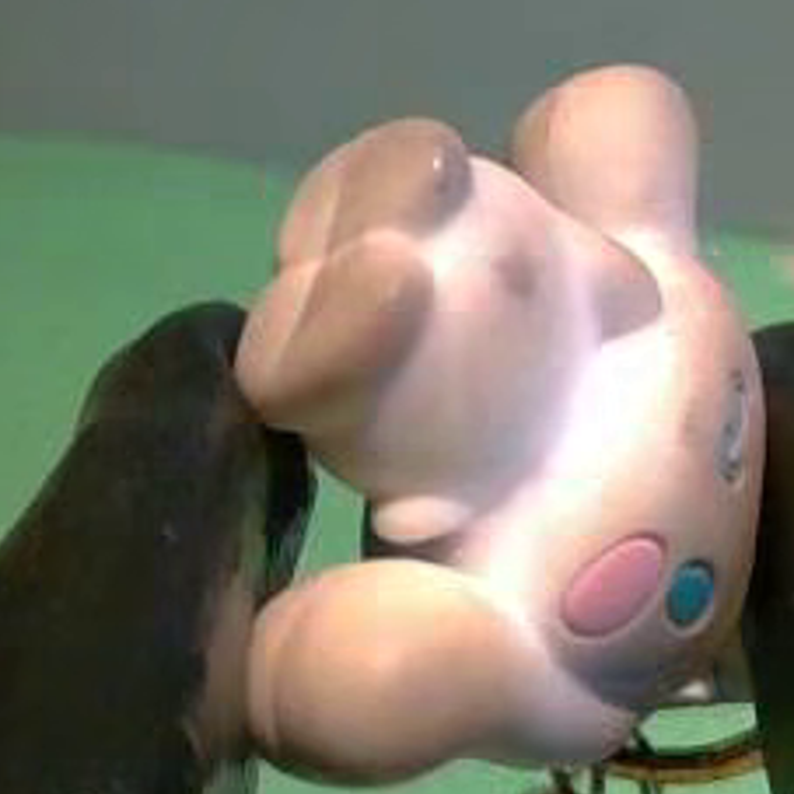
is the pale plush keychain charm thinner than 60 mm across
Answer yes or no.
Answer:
Yes
